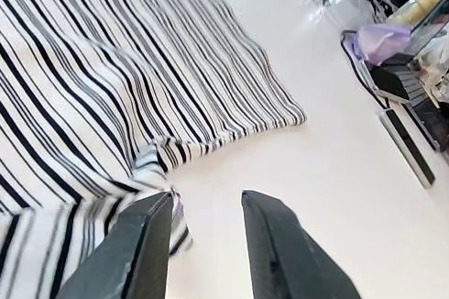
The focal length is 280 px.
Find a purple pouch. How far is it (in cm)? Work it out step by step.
Position in the image: (376, 43)
Edges: (353, 41), (405, 46)
Size in pixels = √((405 − 353)² + (46 − 41)²) = 52 px
Real size ≈ 10.6 cm
Distance from the camera = focal length × real size / size in pixels = 280 × 10.6 / 52 = 57.1 cm
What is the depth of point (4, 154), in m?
0.13
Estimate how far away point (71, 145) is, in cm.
14.7
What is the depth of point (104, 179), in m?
0.15
